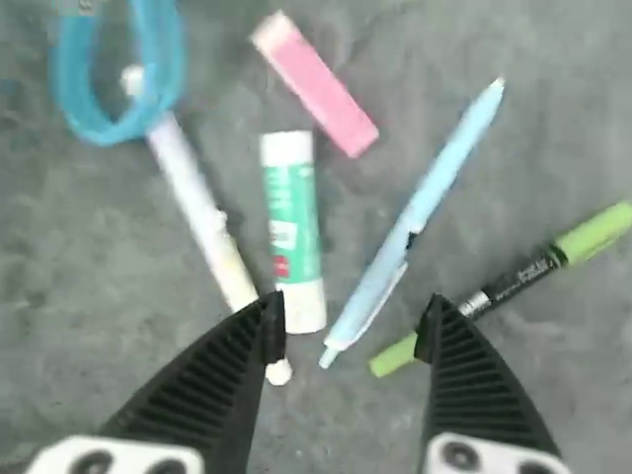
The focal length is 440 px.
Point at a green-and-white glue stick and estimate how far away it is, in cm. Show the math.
Pixel: (292, 227)
Edge pixels: (285, 130), (300, 334)
Apparent span = sqrt((300 - 285)^2 + (334 - 130)^2) = 205 px
True span: about 8.4 cm
Distance = focal length * true span / apparent span = 440 * 8.4 / 205 = 18.0 cm
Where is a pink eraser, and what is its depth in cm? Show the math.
Pixel: (315, 85)
Edge pixels: (299, 97), (331, 71)
Apparent span = sqrt((331 - 299)^2 + (97 - 71)^2) = 41 px
True span: about 1.7 cm
Distance = focal length * true span / apparent span = 440 * 1.7 / 41 = 18.2 cm
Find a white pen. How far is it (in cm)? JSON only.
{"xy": [202, 211], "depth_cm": 18.7}
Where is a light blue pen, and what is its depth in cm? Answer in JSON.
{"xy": [415, 227], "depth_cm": 19.8}
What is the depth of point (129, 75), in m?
0.176
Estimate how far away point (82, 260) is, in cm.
19.0
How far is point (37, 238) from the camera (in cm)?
18.7
